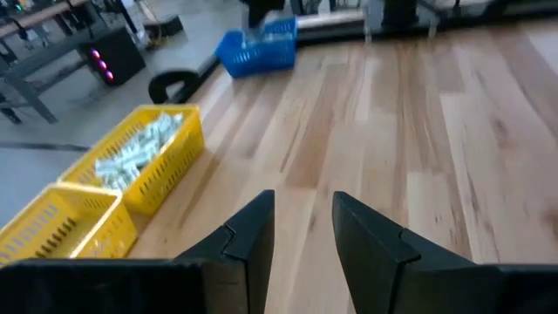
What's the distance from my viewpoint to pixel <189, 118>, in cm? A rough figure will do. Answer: It's about 36 cm away.
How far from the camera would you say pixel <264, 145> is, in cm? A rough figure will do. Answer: 38 cm, roughly.
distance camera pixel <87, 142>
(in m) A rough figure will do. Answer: The depth is 2.21 m.
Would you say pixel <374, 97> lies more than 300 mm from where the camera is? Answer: Yes
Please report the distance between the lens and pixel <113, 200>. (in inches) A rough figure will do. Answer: Roughly 11 in from the viewpoint.
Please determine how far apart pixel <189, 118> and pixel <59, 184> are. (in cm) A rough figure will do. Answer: About 16 cm apart.
